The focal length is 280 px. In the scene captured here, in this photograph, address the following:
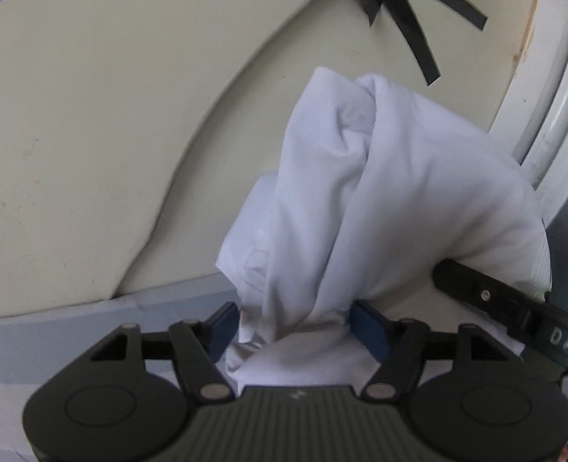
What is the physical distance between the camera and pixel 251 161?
177mm

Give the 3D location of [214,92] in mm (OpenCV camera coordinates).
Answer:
(-39, -78, 140)

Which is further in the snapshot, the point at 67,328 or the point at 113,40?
the point at 67,328

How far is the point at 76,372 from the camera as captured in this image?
54 mm

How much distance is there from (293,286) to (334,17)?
0.513 feet

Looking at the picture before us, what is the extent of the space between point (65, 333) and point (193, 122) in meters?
0.19

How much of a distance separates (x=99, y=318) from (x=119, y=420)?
0.581ft

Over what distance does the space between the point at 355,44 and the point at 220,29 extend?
3.33 inches

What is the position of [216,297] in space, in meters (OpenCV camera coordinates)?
(-0.054, 0.052, 0.212)

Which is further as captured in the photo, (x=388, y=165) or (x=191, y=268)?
(x=191, y=268)

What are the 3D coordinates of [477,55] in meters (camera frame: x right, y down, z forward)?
(0.174, -0.164, 0.171)

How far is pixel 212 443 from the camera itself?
1.59 inches

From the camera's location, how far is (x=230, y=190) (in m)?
0.19

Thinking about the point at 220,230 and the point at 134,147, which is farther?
the point at 220,230

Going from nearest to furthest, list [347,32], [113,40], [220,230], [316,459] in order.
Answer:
[316,459] → [113,40] → [347,32] → [220,230]

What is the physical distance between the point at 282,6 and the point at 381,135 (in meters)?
0.09

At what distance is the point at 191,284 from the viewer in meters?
0.22

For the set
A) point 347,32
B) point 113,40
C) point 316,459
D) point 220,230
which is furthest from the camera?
point 220,230

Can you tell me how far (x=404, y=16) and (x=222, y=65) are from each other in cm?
13.0

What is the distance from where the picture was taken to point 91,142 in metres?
0.13

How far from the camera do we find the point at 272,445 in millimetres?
41

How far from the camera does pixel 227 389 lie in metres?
0.06

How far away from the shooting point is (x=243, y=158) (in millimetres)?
174
